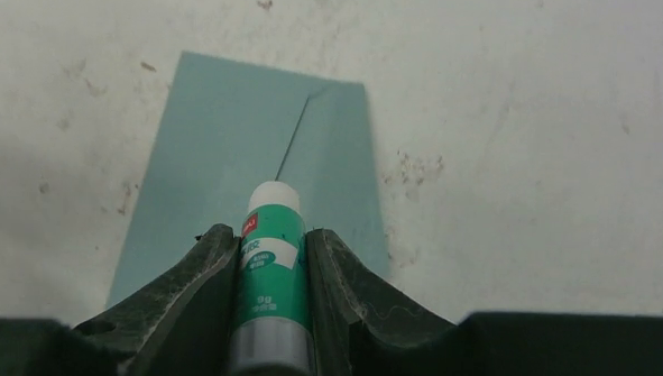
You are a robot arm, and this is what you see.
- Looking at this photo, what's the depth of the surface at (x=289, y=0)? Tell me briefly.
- About 33.1 cm from the camera.
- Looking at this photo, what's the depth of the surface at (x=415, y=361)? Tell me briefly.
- About 4.4 cm from the camera.
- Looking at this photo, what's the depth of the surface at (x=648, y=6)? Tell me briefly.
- About 31.9 cm from the camera.
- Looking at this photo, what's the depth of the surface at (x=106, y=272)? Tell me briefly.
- About 30.3 cm from the camera.
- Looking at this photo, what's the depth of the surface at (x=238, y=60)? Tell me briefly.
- About 32.5 cm from the camera.
